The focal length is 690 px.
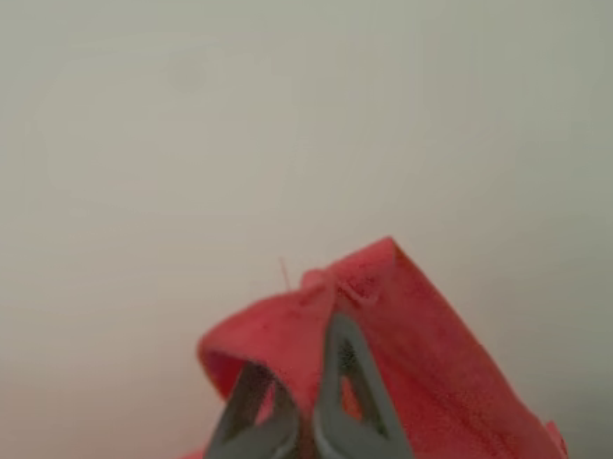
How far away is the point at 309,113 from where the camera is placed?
0.242 metres

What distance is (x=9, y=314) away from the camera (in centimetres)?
28.1

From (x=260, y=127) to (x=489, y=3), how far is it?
0.085 m

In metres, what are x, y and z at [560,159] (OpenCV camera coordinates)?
(0.092, -0.025, 0.249)

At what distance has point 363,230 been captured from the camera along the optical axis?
0.263 m

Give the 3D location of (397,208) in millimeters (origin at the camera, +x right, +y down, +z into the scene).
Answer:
(34, -8, 258)

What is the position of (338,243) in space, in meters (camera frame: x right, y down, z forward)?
(0.013, 0.006, 0.265)

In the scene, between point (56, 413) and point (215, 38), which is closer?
point (215, 38)

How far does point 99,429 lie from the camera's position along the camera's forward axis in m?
0.311

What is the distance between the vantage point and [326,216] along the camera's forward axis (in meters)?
0.260

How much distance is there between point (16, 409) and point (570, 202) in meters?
0.253

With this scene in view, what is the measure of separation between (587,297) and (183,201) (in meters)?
0.168

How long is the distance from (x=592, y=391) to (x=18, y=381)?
25.8 cm

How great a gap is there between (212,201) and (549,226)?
0.423 ft

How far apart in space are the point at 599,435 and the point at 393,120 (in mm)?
193

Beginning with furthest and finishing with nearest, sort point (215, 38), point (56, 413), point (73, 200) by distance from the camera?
point (56, 413), point (73, 200), point (215, 38)

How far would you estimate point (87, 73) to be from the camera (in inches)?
9.27

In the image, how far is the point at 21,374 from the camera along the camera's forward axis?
0.296 metres

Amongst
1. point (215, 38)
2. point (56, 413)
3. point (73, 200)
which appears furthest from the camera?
point (56, 413)

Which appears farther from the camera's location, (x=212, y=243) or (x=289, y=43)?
(x=212, y=243)

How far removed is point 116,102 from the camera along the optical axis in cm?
24.1

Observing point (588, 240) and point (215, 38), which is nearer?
point (215, 38)

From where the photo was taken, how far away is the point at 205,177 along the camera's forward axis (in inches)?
9.97
